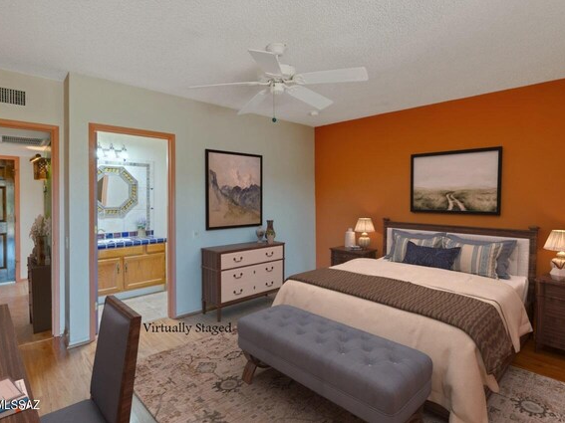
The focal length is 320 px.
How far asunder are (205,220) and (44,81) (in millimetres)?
2266

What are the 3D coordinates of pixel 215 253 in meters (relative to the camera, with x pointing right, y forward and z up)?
(-0.81, 3.90, -0.51)

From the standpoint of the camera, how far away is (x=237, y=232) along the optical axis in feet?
15.1

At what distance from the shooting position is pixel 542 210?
353cm

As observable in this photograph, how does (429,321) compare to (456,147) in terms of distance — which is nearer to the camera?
(429,321)

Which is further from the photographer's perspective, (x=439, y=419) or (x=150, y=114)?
(x=150, y=114)

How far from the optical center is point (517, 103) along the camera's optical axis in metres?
3.64

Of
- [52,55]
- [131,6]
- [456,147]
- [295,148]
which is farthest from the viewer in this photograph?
[295,148]

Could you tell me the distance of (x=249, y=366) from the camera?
2.61 meters

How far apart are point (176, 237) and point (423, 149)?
11.2 ft

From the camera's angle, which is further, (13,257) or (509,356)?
(13,257)

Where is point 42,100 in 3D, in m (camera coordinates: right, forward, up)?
(-2.45, 3.21, 1.14)

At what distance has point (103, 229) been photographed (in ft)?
16.6

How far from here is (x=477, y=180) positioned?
12.9 feet

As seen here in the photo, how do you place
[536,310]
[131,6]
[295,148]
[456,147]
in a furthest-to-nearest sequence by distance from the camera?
[295,148]
[456,147]
[536,310]
[131,6]

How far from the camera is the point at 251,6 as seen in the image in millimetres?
2055

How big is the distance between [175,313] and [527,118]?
181 inches

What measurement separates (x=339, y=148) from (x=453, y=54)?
103 inches

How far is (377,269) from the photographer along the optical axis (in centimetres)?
358

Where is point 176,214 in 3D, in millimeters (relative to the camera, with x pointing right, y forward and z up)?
(-1299, 3920, -36)

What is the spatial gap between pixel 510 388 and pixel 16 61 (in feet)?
16.4

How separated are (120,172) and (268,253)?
2825 mm

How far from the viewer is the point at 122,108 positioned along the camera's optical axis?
3.44 meters
